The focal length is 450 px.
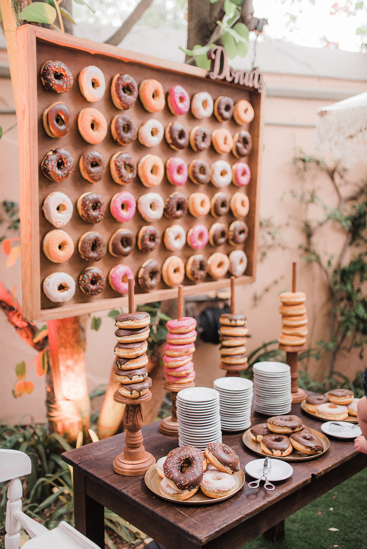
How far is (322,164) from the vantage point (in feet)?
13.3

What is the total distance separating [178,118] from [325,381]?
111 inches

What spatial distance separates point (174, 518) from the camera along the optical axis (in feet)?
4.03

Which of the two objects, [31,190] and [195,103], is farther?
[195,103]

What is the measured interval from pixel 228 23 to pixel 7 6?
1.13 meters

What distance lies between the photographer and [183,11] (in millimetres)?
3492

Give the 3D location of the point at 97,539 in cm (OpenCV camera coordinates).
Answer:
(-31, 95, 159)

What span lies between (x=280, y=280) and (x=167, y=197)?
2.23m

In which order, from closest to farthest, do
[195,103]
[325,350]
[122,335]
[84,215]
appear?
[122,335] → [84,215] → [195,103] → [325,350]

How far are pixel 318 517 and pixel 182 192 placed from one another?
2121mm

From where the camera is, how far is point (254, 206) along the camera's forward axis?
8.21ft

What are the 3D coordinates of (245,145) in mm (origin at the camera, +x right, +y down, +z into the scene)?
(340, -703, 2424)

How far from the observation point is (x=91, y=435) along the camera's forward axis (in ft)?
8.31

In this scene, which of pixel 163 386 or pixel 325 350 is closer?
pixel 163 386

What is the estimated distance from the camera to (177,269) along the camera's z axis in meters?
2.21

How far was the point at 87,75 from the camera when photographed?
68.8 inches

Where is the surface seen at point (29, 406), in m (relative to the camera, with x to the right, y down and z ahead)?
(-1.12, 0.96, 3.23)

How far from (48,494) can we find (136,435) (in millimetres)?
1332

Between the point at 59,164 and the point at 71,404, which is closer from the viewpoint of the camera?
the point at 59,164

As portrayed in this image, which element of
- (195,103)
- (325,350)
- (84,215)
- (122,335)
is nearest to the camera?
(122,335)

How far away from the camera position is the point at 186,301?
348cm

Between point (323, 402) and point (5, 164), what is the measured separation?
2.47 metres

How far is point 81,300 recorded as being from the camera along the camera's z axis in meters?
1.88
